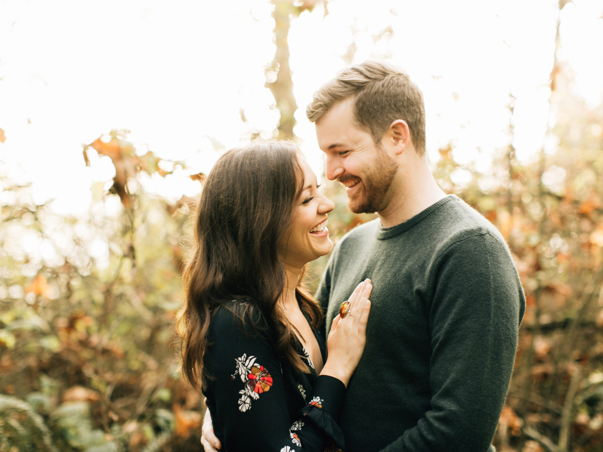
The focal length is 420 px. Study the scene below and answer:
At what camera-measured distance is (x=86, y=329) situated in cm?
462

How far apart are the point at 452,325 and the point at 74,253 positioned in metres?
3.93

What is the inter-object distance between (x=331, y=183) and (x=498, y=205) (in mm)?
1804

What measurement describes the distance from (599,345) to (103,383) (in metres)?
4.94

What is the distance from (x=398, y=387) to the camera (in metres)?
1.63

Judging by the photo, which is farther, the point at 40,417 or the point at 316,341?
the point at 40,417

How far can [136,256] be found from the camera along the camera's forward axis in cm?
371

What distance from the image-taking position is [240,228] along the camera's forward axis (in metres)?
1.75

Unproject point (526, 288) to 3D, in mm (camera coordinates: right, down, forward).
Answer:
(2295, 633, 4211)

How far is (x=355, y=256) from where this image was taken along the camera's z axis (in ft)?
7.39

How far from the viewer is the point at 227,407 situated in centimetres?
145

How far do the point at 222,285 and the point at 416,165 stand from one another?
1041mm

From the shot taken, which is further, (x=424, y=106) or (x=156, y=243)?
(x=156, y=243)

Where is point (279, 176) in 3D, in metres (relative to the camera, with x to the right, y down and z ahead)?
(-0.10, -0.21, 1.77)

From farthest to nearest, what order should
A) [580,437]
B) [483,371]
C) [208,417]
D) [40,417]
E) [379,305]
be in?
[580,437], [40,417], [208,417], [379,305], [483,371]

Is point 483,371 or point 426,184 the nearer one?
point 483,371

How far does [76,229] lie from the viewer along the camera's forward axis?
425cm

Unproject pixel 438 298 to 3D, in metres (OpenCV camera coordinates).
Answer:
(0.49, 0.26, 1.49)

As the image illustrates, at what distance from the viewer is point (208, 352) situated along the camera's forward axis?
152 cm

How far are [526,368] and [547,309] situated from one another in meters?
1.28

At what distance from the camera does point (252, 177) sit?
5.80ft

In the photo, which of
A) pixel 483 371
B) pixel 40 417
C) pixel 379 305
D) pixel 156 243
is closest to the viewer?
pixel 483 371

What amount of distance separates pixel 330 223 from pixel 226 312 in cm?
233
